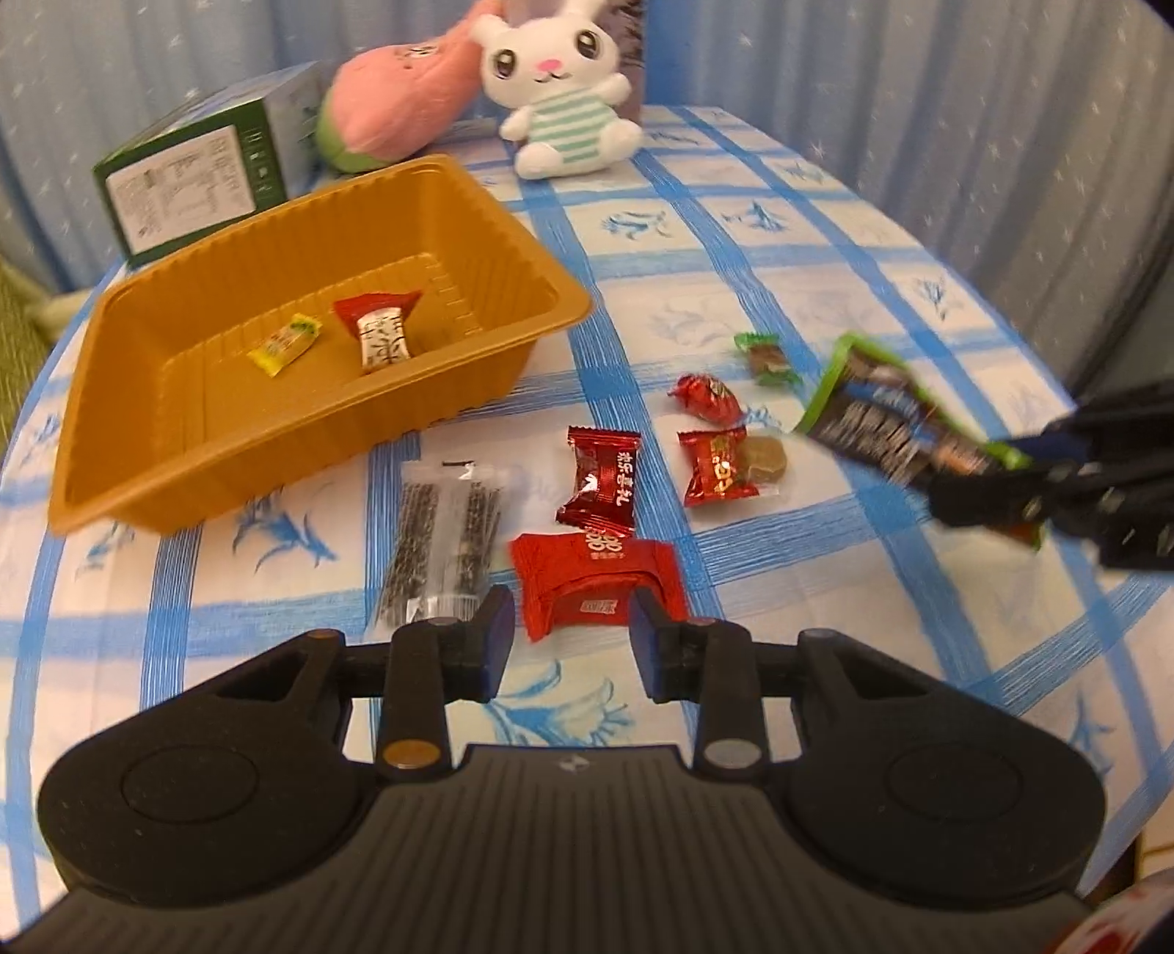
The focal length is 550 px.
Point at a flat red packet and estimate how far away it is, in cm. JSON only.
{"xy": [595, 573], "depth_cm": 19.4}
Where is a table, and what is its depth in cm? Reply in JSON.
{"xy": [844, 243], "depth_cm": 39.6}
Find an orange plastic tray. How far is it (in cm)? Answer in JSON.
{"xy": [147, 412], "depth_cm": 26.6}
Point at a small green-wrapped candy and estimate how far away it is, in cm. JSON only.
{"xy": [767, 360], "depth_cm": 28.7}
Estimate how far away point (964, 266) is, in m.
0.811
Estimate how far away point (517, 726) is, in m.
0.184
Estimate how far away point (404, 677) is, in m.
0.080
